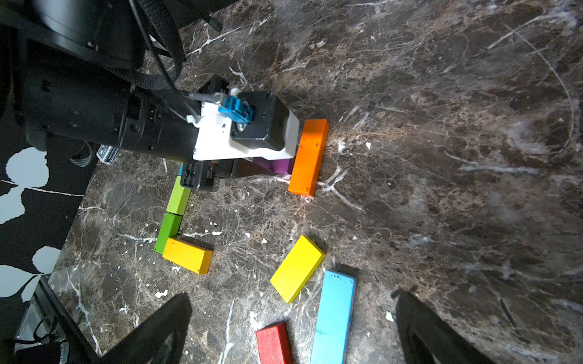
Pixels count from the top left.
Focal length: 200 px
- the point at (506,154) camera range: 17 cm
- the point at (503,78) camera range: 19 cm
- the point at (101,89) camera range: 14 cm
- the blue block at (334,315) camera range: 19 cm
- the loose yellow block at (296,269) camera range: 21 cm
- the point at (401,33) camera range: 25 cm
